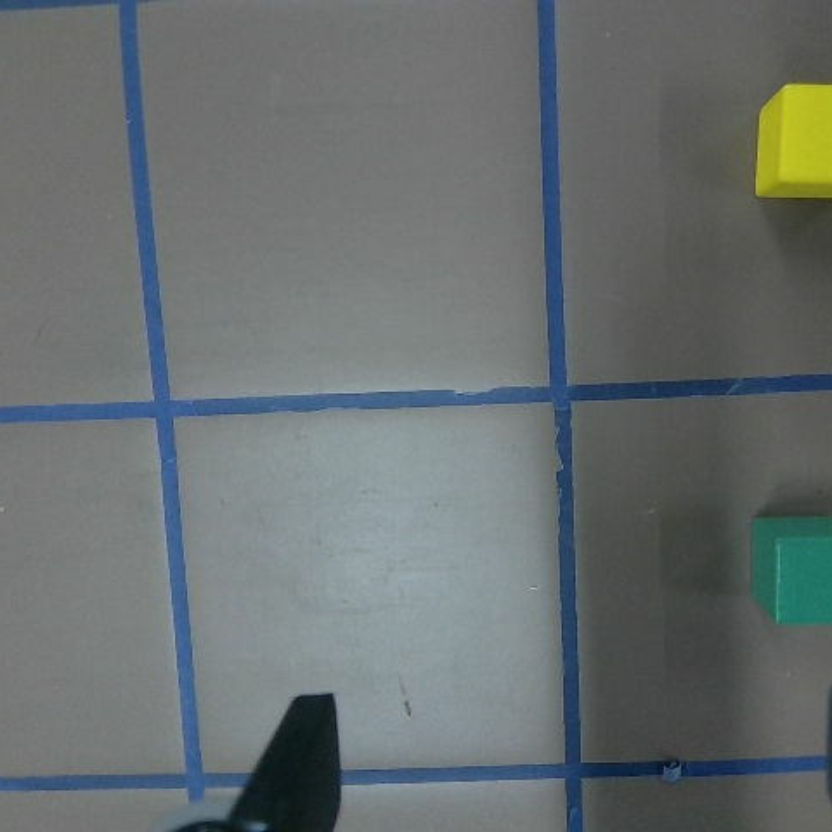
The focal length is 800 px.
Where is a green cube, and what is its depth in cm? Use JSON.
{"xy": [808, 559], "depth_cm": 44.3}
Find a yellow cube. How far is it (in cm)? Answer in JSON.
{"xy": [819, 129], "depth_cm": 41.4}
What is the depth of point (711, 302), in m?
0.473
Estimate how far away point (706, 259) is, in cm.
47.0
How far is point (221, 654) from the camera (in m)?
0.504
